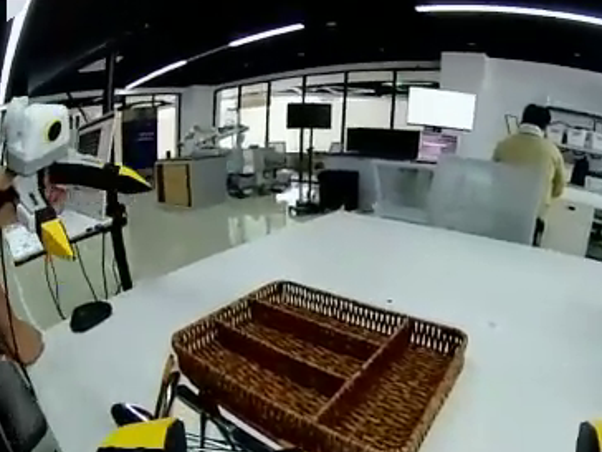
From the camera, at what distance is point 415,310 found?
24.90 inches

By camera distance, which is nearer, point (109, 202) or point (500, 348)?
point (500, 348)

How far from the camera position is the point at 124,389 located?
41.2 centimetres

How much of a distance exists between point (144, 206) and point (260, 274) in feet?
18.392

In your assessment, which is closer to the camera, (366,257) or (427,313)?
(427,313)

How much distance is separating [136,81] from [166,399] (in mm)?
7288

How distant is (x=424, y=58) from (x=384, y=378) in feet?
19.803

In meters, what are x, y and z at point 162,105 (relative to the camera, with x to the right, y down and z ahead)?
(-2.936, -2.511, 6.574)

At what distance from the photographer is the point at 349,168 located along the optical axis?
4.887 m

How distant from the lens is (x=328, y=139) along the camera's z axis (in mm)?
6251

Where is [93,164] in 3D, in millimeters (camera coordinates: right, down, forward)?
(-245, -77, 353)

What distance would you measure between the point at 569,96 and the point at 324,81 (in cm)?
420.5

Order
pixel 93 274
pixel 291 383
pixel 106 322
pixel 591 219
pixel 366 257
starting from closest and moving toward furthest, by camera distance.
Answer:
1. pixel 291 383
2. pixel 106 322
3. pixel 366 257
4. pixel 591 219
5. pixel 93 274

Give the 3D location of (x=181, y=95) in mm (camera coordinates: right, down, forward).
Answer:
(-2593, -2733, 6691)

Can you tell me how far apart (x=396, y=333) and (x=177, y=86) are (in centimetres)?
750.9

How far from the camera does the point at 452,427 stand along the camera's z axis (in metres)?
0.329

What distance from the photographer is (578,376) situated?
0.375 meters

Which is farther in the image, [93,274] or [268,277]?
[93,274]

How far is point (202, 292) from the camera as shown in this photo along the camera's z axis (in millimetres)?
734

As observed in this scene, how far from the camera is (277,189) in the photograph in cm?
615.2

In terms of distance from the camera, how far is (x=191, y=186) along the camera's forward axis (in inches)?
204.49

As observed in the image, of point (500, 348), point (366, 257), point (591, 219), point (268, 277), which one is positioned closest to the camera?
point (500, 348)

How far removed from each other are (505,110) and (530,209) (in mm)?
4340
